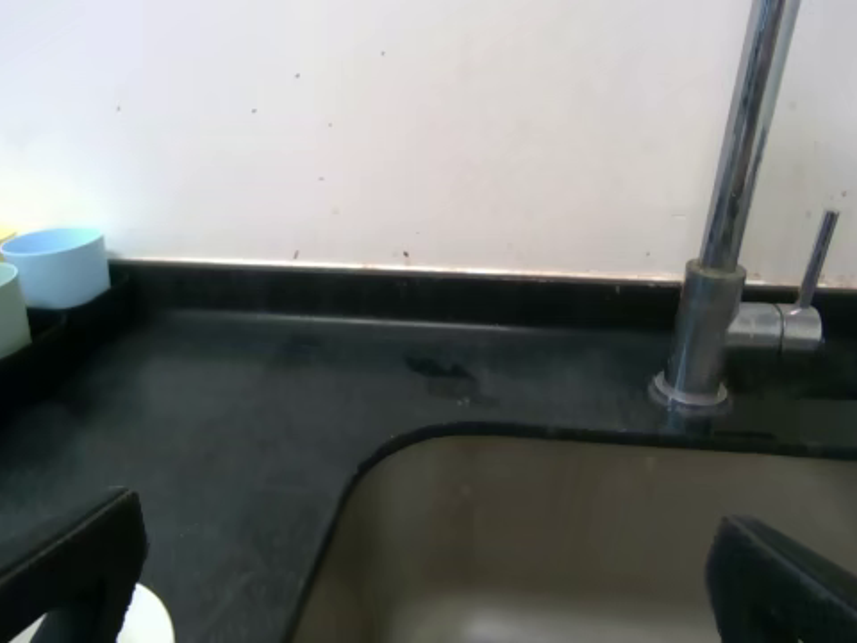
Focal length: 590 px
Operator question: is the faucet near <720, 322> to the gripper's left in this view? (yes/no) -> no
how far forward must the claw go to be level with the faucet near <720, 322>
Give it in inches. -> About 10.5 in.
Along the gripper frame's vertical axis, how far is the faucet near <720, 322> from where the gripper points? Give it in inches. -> Down: 3.9 in.
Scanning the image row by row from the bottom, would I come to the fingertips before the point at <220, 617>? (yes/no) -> No.
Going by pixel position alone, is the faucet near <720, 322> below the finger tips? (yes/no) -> No.
